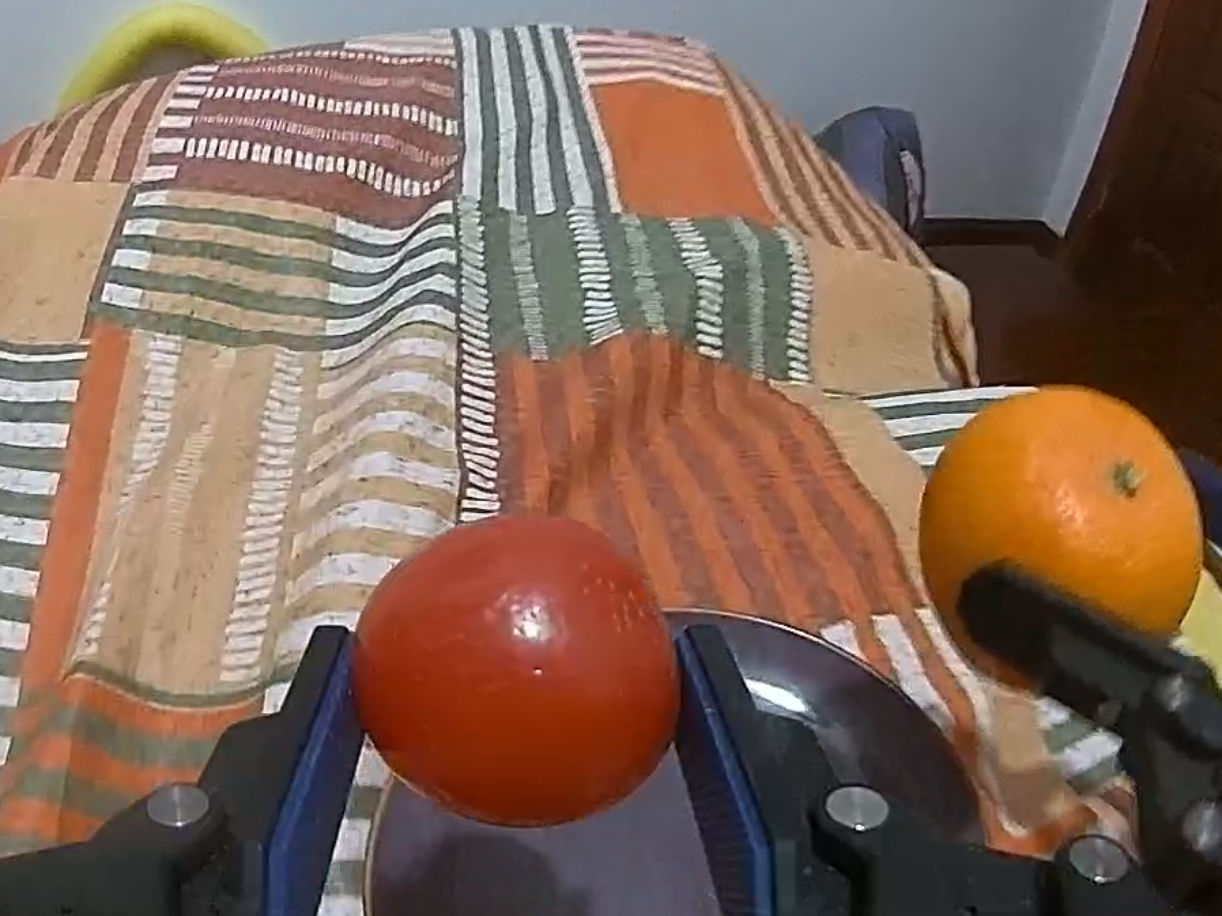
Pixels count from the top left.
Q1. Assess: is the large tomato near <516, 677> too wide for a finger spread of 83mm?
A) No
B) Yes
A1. A

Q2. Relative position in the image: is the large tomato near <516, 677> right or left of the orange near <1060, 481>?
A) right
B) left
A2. B

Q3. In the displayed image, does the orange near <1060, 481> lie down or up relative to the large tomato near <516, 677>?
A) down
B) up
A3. B

